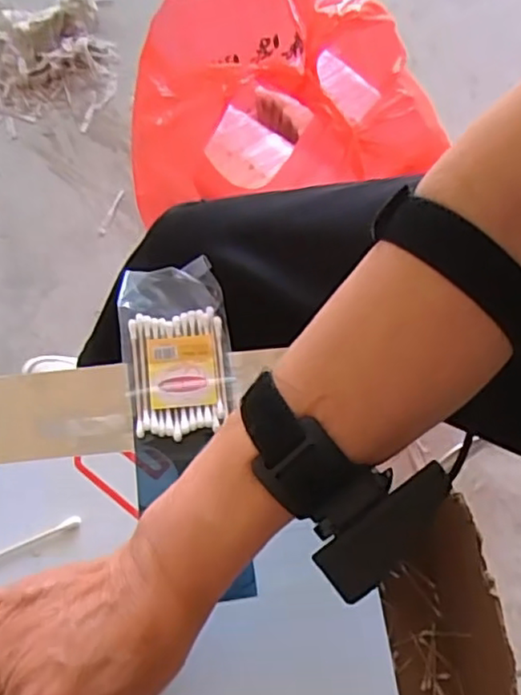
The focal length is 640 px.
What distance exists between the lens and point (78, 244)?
0.975m

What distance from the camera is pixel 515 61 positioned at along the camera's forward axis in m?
1.138

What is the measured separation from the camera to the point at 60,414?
37.4 cm

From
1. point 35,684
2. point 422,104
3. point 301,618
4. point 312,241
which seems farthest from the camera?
point 422,104

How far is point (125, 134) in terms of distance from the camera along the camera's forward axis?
1082 mm

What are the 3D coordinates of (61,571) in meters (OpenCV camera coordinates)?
(-0.096, 0.109, 0.293)

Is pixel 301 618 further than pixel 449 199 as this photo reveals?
Yes

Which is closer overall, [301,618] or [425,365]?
[425,365]

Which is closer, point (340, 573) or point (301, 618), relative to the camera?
point (340, 573)

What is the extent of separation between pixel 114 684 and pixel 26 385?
0.191 metres

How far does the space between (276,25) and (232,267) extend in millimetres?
477

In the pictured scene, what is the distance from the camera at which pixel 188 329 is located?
0.391m

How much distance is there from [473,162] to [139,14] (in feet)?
3.788

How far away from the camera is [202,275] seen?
401 millimetres

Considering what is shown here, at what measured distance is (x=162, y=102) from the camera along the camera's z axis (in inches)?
25.92

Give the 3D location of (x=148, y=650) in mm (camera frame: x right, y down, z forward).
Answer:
(-49, 132, 265)

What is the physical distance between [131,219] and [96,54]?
0.341 meters

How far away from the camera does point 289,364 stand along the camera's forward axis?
0.277m

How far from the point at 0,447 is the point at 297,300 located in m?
0.196

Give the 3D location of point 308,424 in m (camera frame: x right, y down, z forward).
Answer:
(0.019, 0.033, 0.267)

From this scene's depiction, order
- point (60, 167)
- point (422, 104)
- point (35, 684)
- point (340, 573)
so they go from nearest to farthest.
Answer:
point (35, 684)
point (340, 573)
point (422, 104)
point (60, 167)

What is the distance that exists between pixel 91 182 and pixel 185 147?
46.2 cm

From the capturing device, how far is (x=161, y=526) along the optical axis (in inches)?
11.19
